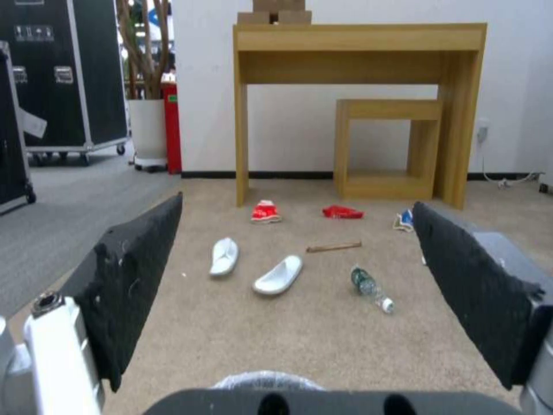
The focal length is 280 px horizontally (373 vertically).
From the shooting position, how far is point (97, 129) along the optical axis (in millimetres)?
2674

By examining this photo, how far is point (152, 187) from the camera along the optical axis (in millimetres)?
2057

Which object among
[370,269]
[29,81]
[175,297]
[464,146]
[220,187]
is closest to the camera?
[175,297]

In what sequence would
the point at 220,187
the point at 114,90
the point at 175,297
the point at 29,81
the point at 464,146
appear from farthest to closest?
the point at 114,90, the point at 29,81, the point at 220,187, the point at 464,146, the point at 175,297

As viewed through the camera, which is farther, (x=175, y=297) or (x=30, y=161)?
(x=30, y=161)

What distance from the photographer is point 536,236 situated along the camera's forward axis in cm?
131.8

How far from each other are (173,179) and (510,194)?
97.35 inches

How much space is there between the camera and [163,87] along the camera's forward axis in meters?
2.301

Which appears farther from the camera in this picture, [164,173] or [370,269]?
[164,173]

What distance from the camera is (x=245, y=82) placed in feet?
5.769

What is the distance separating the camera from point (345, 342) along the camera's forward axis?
29.70 inches

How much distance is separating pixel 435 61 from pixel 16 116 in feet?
8.524

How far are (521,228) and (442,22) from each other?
4.110 feet

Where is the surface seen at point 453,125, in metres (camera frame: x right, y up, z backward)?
(1.084, 0.382, -1.678)

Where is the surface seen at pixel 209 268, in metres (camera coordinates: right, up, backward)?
(-0.252, -0.170, -1.081)

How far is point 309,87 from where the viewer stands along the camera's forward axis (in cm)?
213.7

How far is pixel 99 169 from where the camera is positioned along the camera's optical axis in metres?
2.564

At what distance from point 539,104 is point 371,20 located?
1390 millimetres

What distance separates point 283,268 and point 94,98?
2.547 metres

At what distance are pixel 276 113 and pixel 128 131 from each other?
2.064m

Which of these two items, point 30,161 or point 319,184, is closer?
point 319,184

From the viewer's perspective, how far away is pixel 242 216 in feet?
5.118

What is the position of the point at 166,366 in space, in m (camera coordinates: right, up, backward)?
(-0.268, -0.290, -0.687)
